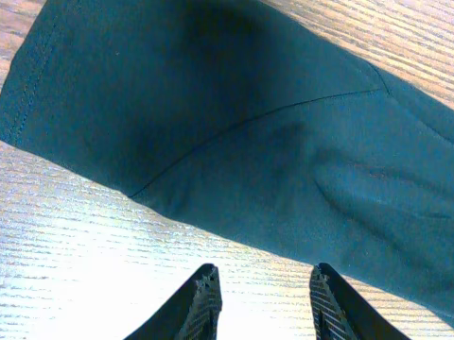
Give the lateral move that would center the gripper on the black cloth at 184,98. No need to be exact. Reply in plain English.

Best guess: 0.05 metres left.

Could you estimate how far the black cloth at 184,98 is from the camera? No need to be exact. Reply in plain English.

The camera is 0.18 metres from the black cloth at 184,98.

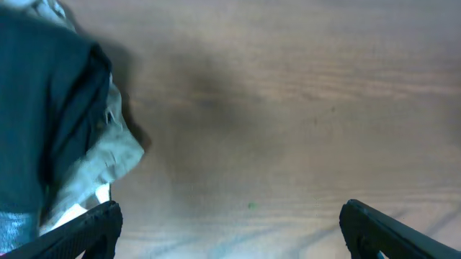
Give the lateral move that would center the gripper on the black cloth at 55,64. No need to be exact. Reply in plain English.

Best guess: 0.15 metres left.

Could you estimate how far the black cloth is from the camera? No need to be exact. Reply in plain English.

The camera is 0.19 metres from the black cloth.

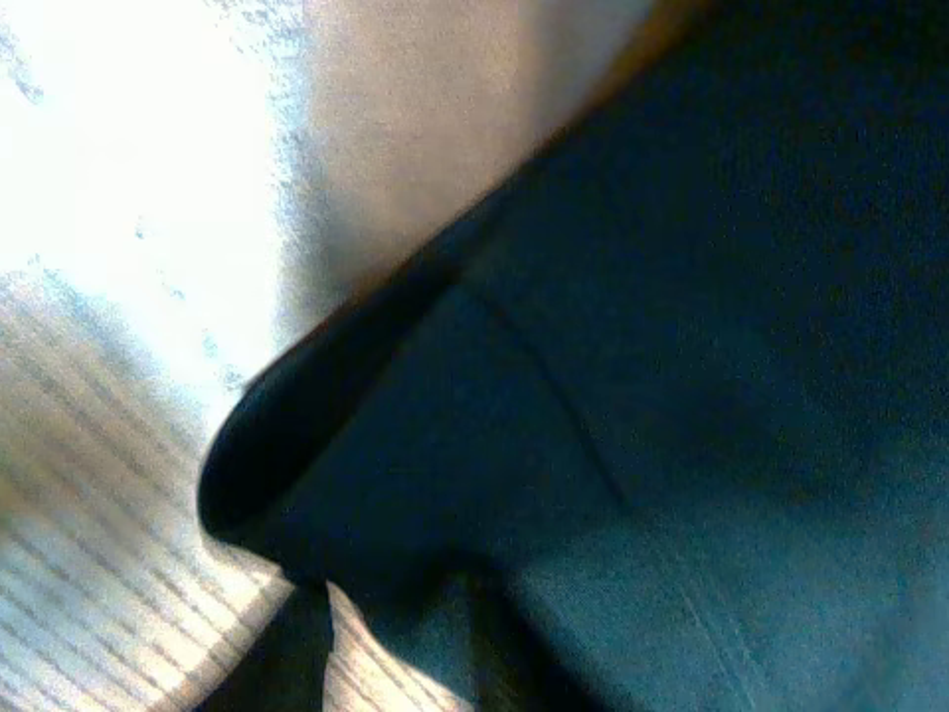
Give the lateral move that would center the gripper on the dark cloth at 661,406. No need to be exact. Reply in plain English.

Best guess: 0.04 metres right.

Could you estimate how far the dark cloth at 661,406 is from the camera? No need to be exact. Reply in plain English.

The camera is 0.09 metres from the dark cloth at 661,406.

